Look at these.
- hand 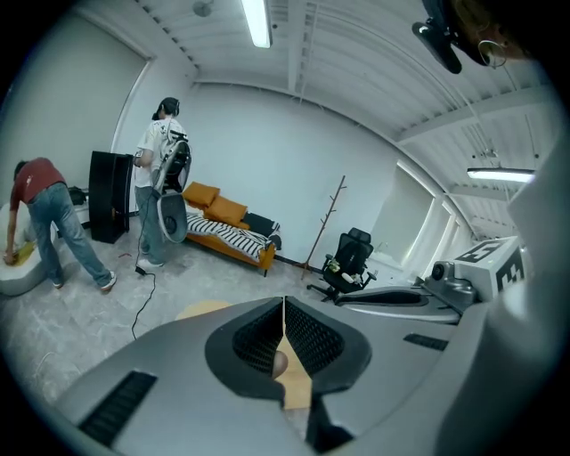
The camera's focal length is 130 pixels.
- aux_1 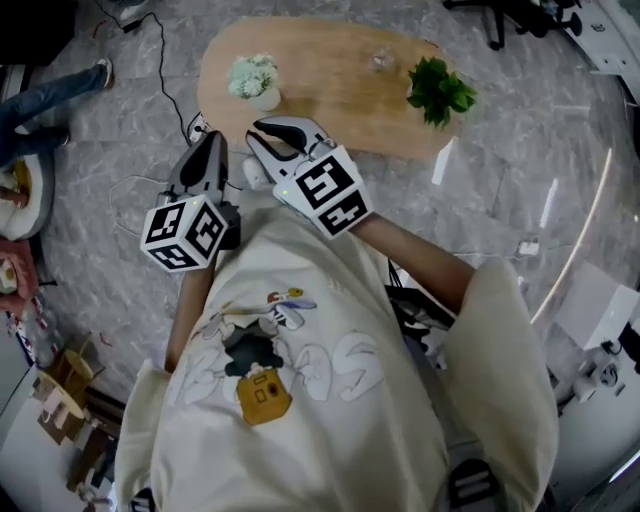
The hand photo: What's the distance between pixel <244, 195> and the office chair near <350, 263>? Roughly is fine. 1.9 m
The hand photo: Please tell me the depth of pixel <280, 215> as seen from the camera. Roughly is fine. 2.2 m
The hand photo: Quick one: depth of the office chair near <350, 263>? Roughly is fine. 1.7 m
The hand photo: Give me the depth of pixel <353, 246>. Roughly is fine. 1.7 m
